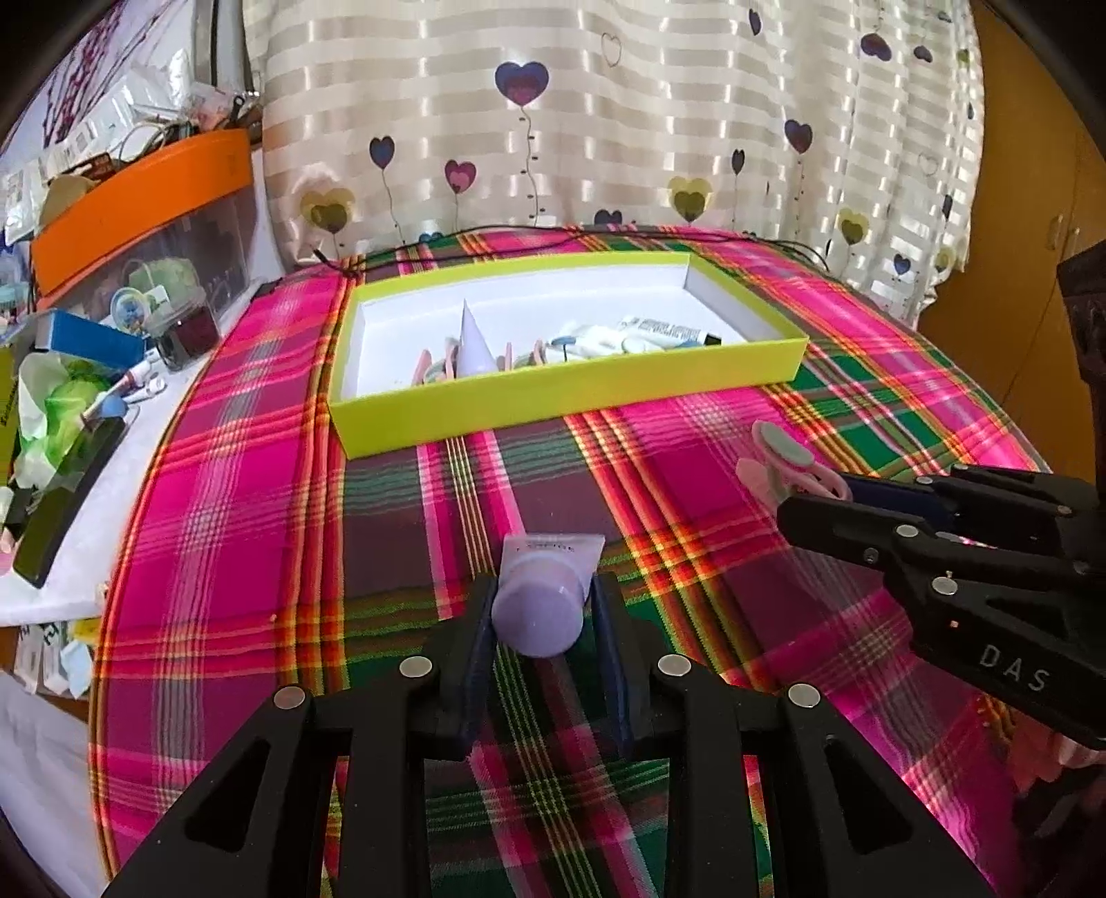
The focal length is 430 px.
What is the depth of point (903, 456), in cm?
20.4
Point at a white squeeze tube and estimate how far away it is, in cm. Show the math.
Pixel: (547, 572)
Opposite edges: (499, 583), (585, 599)
Size in pixels = √((585 − 499)² + (599 − 583)²) = 87 px
Actual size ≈ 2.1 cm
Depth = focal length × actual size ÷ size in pixels = 430 × 2.1 ÷ 87 = 10.4 cm
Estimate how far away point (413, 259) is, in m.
0.415
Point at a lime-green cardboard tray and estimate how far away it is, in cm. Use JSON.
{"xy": [408, 416], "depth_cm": 19.0}
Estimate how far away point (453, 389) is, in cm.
18.6
